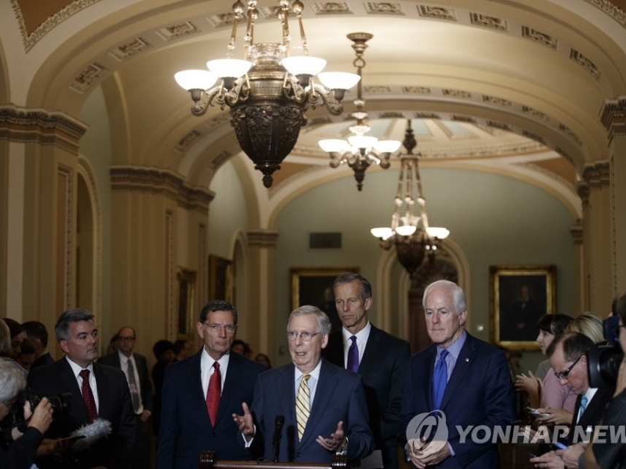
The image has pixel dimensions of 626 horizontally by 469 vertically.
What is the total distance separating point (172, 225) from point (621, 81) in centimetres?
711

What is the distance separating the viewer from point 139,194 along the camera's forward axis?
44.7ft

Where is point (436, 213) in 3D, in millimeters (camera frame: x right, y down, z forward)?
(2656, -444, 21620)

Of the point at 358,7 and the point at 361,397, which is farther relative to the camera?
the point at 358,7

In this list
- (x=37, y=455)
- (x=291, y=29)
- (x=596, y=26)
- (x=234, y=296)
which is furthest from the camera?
(x=234, y=296)

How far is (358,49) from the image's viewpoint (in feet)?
40.9

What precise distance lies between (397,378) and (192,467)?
1.21 meters

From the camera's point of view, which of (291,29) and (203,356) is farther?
(291,29)

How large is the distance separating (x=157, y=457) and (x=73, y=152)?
18.9ft

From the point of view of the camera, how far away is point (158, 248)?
45.7ft

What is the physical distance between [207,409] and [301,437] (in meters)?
0.85

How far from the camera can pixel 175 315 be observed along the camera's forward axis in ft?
48.1

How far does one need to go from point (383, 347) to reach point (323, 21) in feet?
22.7

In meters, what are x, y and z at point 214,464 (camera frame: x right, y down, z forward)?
(-0.43, 1.00, 4.33)

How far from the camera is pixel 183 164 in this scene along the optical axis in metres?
15.1

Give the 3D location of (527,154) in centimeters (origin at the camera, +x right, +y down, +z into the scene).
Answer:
(439, -163, 2046)

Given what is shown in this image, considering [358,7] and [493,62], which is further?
[493,62]

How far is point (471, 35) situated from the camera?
12.2 meters

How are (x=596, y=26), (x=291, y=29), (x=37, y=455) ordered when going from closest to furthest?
1. (x=37, y=455)
2. (x=596, y=26)
3. (x=291, y=29)

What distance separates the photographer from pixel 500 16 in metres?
9.85

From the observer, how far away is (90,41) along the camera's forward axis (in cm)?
1003

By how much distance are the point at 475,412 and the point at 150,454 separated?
25.3 ft

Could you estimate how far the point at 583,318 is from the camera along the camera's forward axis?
5.41 meters
